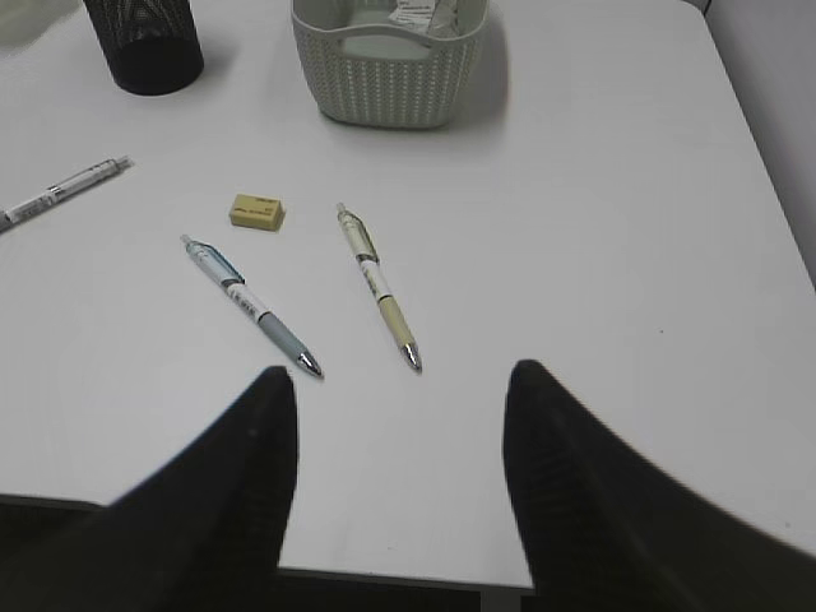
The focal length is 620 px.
- object length the eraser: 3.6 centimeters
- the eraser span across: 2.3 centimeters
- the eraser at column 256, row 212–the basket at column 383, row 83 distance: 13.5 centimeters
- sensor-to-basket distance: 46.8 centimeters
